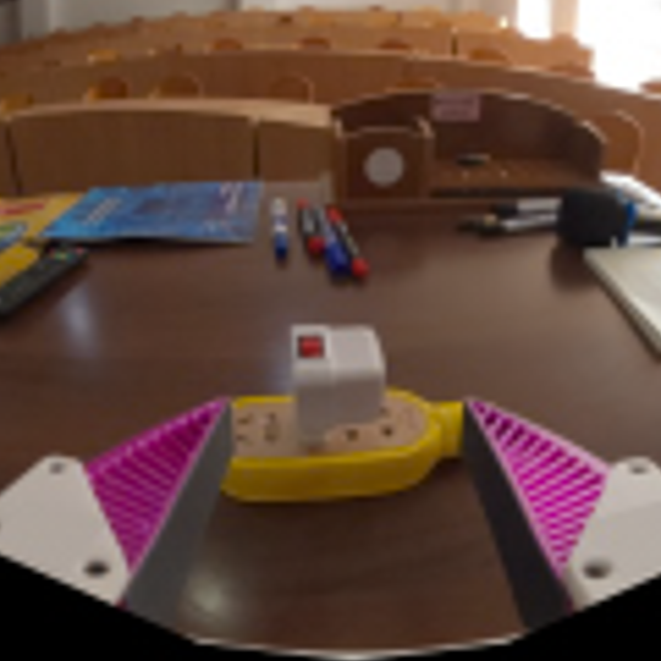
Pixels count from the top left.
nearer of the spot at pixel <278, 586> and the spot at pixel <173, 305>	the spot at pixel <278, 586>
nearer of the spot at pixel <415, 35> and the spot at pixel <432, 399>	the spot at pixel <432, 399>
nearer of the spot at pixel <283, 85> and the spot at pixel <129, 338>	the spot at pixel <129, 338>
camera-to-spot at pixel <437, 41> distance	326.4 centimeters
the spot at pixel <129, 338> to the spot at pixel <283, 85> dist	246.3 centimeters
direct distance the spot at pixel <173, 305>–the spot at pixel <278, 586>	29.1 centimeters
the spot at pixel <415, 35> ↔ the spot at pixel <432, 399> distance	379.0 centimeters
